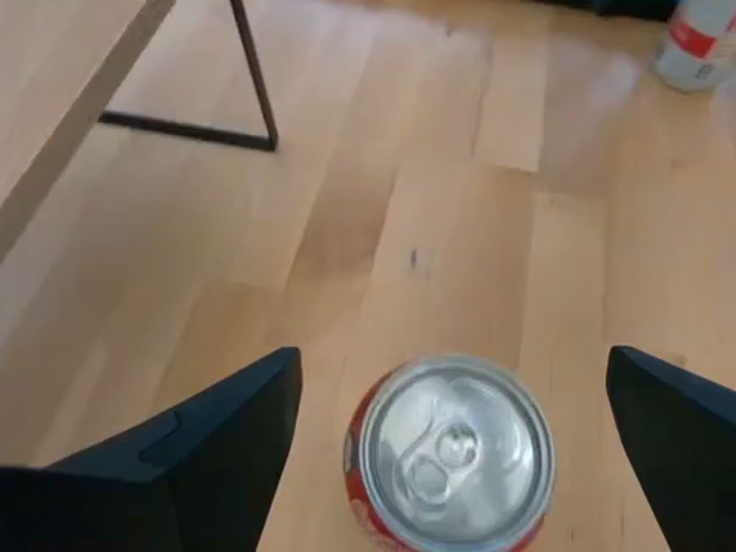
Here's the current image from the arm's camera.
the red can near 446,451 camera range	135 mm
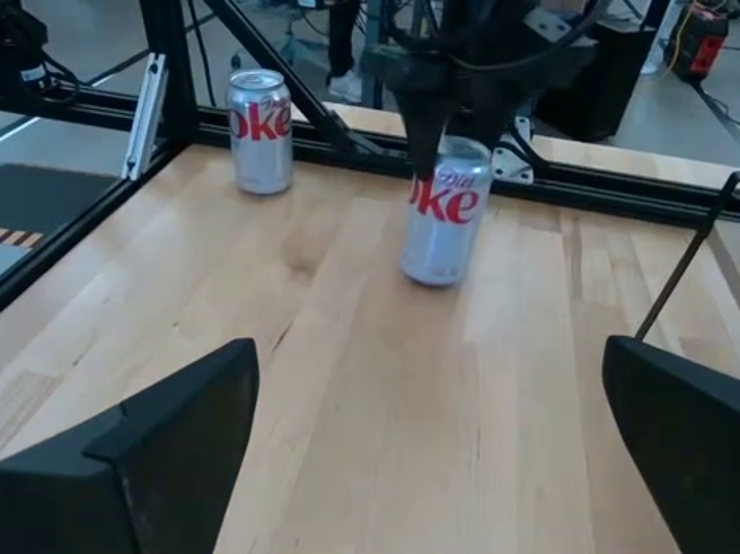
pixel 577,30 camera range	322 mm
